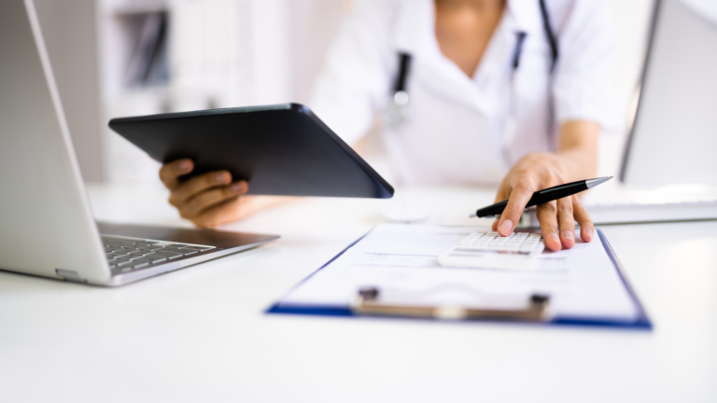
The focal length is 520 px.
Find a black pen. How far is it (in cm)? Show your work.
Position in the image: (543, 195)
Endpoints: (470, 215), (611, 176)
Size in the image = sqrt((611 - 470)^2 + (215 - 176)^2) = 146 px
Real size ≈ 13.3 cm
Distance = focal length * real size / size in the image = 520 * 13.3 / 146 = 47.4 cm
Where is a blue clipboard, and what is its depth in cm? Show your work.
Position in the image: (554, 321)
Endpoints: (271, 307), (640, 304)
Size in the image = sqrt((640 - 271)^2 + (307 - 304)^2) = 369 px
Real size ≈ 19.6 cm
Distance = focal length * real size / size in the image = 520 * 19.6 / 369 = 27.6 cm
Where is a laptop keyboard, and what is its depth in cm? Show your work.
Position in the image: (146, 253)
Endpoints: (105, 254), (215, 248)
Size in the image = sqrt((215 - 105)^2 + (254 - 248)^2) = 110 px
Real size ≈ 9.2 cm
Distance = focal length * real size / size in the image = 520 * 9.2 / 110 = 43.5 cm
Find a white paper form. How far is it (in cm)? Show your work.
Position in the image: (466, 285)
Endpoints: (298, 285), (628, 291)
Size in the image = sqrt((628 - 298)^2 + (291 - 285)^2) = 330 px
Real size ≈ 21.4 cm
Distance = focal length * real size / size in the image = 520 * 21.4 / 330 = 33.7 cm
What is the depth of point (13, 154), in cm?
35.3
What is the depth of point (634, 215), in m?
0.57
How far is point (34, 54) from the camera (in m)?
0.31
